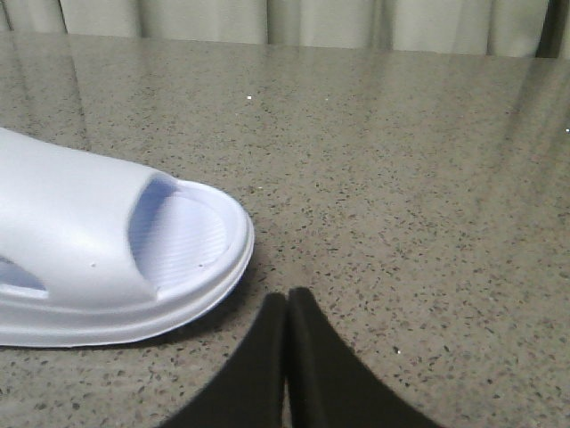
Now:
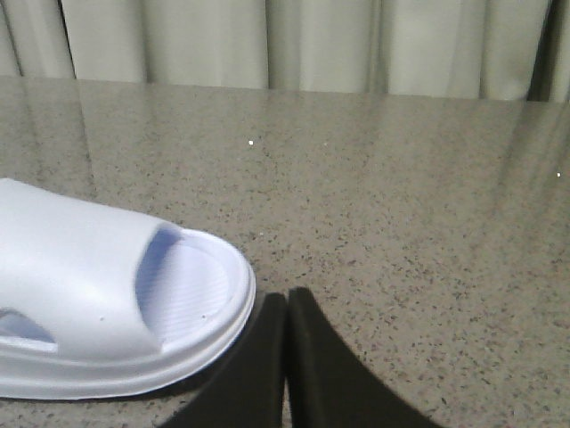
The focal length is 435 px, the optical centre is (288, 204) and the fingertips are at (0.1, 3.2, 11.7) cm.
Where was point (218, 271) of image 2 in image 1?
[215, 222]
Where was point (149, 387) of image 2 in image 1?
[145, 335]
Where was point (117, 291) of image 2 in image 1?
[109, 239]
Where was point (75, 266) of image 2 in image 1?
[65, 213]
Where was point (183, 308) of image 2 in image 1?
[179, 258]
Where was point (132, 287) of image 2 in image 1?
[125, 236]
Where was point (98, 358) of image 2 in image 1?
[91, 305]
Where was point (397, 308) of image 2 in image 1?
[400, 259]
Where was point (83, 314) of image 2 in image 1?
[74, 261]
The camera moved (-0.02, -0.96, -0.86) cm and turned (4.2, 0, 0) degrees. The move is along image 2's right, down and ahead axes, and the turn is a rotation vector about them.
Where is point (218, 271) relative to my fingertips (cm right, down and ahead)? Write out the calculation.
Same point in image 1: (215, 222)
Lens distortion: small
Corrected for the turn = (215, 222) rotated by (-4.2, 0, 0) degrees = (215, 254)
Disparity in y = 254 - 271 = -17 px
Pixels from centre = 254 - 204 = 50 px
Depth = (focal length · move down - pixels from centre · move ahead) / disparity = (435 · (-0.96) - 50 · (-0.86)) / (-17) = (-417.6 - (-43)) / (-17) = -374.6 / (-17) = 22.0 cm
Right of the camera = (x - centre x) · depth / focal length = (218 - 288) · 22.0 / 435 = -3.5 cm
Down from the camera = (y - centre y) · depth / focal length = (271 - 204) · 22.0 / 435 = 3.4 cm
From the fingertips = (right, down, depth) - fingertips = (-3.5, 3.4, 22.0) - (0.1, 3.2, 11.7) = (-3.6, 0.2, 10.3) cm
Would the fingertips close on that exact spot? no
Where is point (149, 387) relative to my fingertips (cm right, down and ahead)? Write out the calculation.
Same point in image 1: (145, 335)
Lens distortion: small
Corrected for the turn = (145, 335) rotated by (-4.2, 0, 0) degrees = (141, 371)
Disparity in y = 371 - 387 = -16 px
Pixels from centre = 371 - 204 = 167 px
Depth = (focal length · move down - pixels from centre · move ahead) / disparity = (435 · (-0.96) - 167 · (-0.86)) / (-16) = (-417.6 - (-143.62)) / (-16) = -273.98 / (-16) = 17.1 cm
Right of the camera = (x - centre x) · depth / focal length = (149 - 288) · 17.1 / 435 = -5.5 cm
Down from the camera = (y - centre y) · depth / focal length = (387 - 204) · 17.1 / 435 = 7.2 cm
From the fingertips = (right, down, depth) - fingertips = (-5.5, 7.2, 17.1) - (0.1, 3.2, 11.7) = (-5.6, 4.0, 5.4) cm
Would the fingertips close on that exact spot? no
